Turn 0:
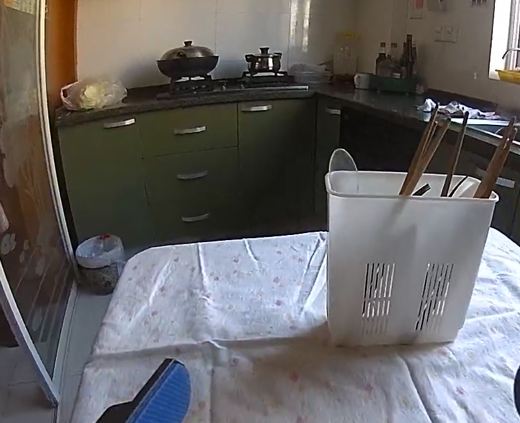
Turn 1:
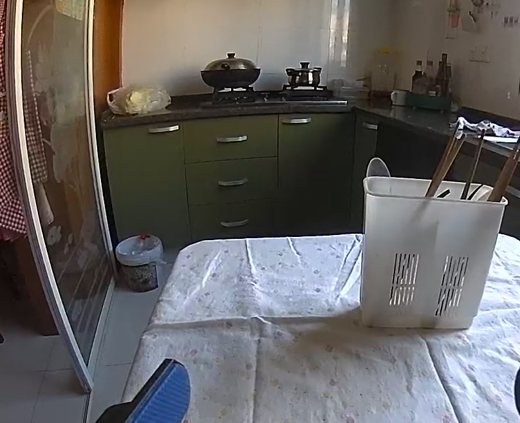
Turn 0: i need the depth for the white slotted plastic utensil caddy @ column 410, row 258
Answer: 310 millimetres.
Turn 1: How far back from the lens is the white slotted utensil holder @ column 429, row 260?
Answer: 368 millimetres.
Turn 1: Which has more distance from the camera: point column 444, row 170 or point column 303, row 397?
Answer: Point column 444, row 170.
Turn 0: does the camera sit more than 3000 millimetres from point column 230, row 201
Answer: No.
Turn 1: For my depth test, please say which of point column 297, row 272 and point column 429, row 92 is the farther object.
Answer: Point column 429, row 92.
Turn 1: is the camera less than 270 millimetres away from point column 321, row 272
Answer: No.
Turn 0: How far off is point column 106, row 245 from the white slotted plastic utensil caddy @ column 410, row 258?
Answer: 1749 millimetres.
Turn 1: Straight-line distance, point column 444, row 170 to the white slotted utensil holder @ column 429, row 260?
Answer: 96 millimetres.
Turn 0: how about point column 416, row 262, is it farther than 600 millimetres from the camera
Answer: No.
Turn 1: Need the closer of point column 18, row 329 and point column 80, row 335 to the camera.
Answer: Point column 80, row 335.
